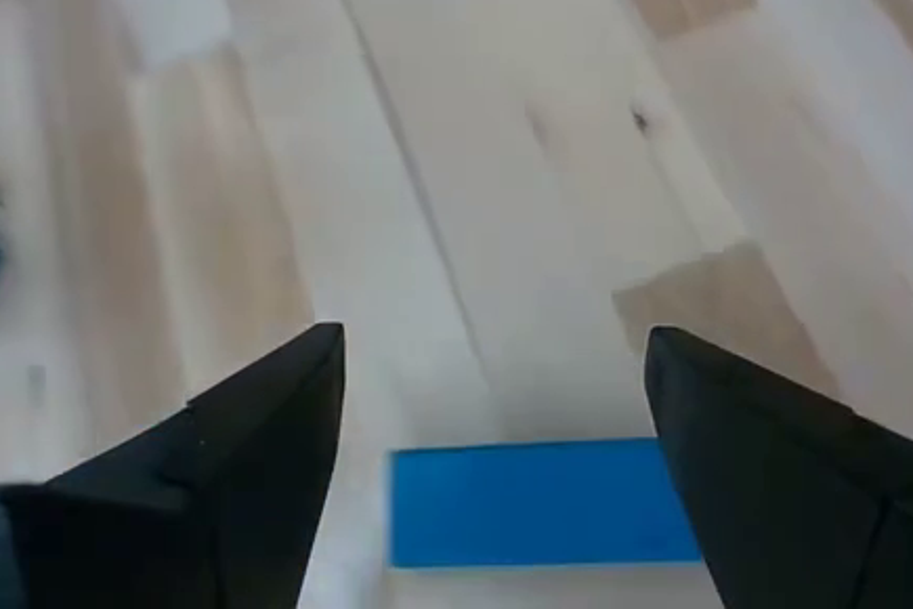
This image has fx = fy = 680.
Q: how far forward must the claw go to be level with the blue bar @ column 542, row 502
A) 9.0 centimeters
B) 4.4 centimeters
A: B) 4.4 centimeters
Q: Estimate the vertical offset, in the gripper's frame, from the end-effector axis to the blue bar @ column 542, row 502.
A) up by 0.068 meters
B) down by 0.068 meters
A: B) down by 0.068 meters
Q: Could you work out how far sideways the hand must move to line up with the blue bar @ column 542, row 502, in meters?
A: right by 0.016 meters
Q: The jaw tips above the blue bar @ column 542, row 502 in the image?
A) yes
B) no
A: A) yes
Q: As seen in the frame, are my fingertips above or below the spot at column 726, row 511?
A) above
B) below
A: A) above
